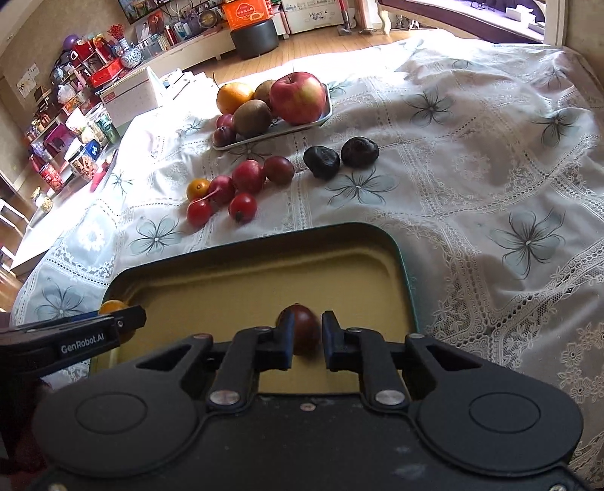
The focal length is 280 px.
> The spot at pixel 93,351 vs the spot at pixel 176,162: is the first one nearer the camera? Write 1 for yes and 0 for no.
1
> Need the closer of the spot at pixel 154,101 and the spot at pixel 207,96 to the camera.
The spot at pixel 207,96.
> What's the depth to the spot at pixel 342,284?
23.5cm.
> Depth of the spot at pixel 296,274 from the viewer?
25.1cm.
